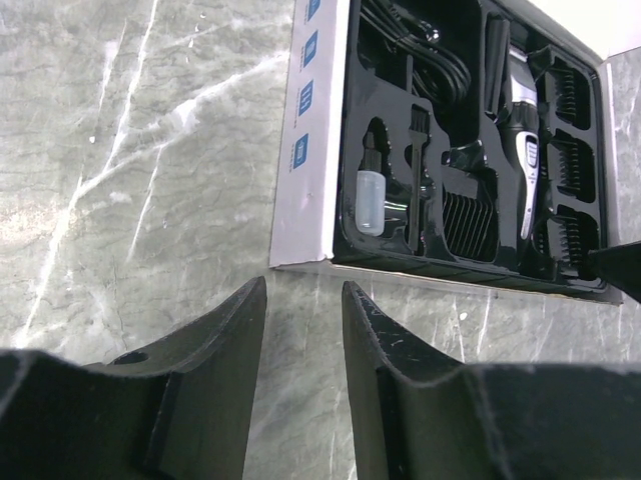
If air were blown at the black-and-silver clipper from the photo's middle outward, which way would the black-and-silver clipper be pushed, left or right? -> Right.
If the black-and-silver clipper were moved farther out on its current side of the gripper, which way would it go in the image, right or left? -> Right.
